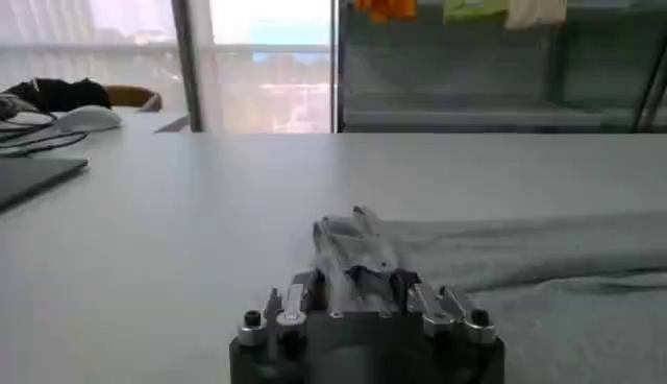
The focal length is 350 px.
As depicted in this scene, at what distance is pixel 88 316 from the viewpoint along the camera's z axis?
19.7 centimetres

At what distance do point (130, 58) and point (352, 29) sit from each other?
3.559 feet

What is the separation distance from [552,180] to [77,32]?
79.73 inches

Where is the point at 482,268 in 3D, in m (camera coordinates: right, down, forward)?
(0.100, 0.049, 0.231)

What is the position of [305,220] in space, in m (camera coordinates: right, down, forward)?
(-0.026, 0.022, 0.310)

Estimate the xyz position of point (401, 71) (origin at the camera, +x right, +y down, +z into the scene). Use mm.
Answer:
(284, -527, 1450)

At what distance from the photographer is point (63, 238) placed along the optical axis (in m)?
0.277

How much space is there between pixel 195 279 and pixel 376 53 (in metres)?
1.380

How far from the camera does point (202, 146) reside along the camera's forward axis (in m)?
0.530

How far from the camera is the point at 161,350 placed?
0.176 m

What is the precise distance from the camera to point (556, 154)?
515mm

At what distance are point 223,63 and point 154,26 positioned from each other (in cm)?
34.6

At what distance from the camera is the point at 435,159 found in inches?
19.27

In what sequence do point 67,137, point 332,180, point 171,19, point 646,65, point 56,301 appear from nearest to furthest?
point 56,301, point 332,180, point 67,137, point 646,65, point 171,19

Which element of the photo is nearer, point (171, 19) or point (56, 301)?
point (56, 301)

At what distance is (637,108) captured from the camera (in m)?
1.074

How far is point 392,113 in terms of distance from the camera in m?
1.128

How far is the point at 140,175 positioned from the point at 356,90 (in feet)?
3.908

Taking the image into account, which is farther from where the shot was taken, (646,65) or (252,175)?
(646,65)

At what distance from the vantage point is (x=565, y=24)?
1361 millimetres

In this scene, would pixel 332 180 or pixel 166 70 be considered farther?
pixel 166 70

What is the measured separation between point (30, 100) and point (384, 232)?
1.662 metres

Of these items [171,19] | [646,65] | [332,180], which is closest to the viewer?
[332,180]
